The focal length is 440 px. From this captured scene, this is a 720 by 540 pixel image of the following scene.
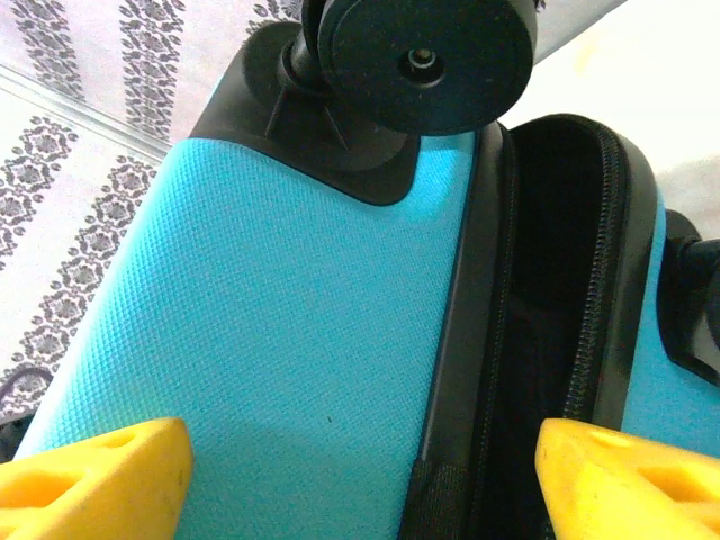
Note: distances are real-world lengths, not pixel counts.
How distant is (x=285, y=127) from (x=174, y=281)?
52 millimetres

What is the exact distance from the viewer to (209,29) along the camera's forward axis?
1.593 feet

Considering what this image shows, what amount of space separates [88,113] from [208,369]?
81.4 cm

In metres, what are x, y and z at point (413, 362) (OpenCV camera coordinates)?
(0.014, 0.024, 0.120)

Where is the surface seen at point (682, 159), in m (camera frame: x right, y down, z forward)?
(0.167, -0.060, 0.227)

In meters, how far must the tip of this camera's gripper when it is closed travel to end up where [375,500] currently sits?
0.025

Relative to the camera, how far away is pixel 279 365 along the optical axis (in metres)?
0.106

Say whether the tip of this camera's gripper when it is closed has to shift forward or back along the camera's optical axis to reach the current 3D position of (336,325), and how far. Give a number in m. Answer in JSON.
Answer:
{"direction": "forward", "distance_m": 0.021}

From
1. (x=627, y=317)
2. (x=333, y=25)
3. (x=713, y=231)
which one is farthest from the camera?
(x=713, y=231)

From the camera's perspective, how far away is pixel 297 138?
0.401 feet

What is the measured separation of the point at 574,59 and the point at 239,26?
13.26 inches

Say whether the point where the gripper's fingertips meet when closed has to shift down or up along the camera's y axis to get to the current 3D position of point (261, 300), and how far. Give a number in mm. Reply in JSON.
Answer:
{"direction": "up", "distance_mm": 29}

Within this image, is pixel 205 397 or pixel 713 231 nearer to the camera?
pixel 205 397

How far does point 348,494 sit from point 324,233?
65mm

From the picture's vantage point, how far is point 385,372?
11.6cm

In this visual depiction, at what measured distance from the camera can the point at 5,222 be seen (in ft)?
2.251

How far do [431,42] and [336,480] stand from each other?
0.334 feet

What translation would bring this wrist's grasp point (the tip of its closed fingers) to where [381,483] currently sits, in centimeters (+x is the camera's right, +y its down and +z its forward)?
(0.5, 1.7, 1.6)

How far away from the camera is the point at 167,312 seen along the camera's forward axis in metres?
0.099

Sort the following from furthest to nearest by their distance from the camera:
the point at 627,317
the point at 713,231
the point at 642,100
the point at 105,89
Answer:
the point at 105,89
the point at 642,100
the point at 713,231
the point at 627,317

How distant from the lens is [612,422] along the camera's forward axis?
0.108m

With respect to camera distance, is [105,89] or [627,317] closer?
[627,317]

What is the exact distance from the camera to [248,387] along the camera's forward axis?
0.103 metres

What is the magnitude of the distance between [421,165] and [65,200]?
78.1cm

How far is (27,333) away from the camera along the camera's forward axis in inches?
26.75

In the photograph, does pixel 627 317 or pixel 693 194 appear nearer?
pixel 627 317

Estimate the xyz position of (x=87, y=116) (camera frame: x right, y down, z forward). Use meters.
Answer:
(-0.458, -0.266, 0.734)
